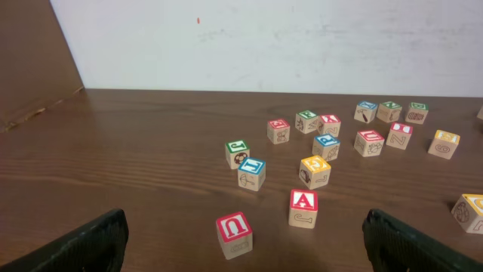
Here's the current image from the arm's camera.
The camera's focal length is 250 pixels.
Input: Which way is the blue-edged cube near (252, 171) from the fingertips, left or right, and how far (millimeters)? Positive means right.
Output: 13
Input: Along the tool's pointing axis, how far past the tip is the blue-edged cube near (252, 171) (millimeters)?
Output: 199
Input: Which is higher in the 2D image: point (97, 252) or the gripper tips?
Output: the gripper tips
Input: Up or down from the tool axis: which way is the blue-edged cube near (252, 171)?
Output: down
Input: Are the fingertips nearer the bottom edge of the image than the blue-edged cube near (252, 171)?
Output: yes
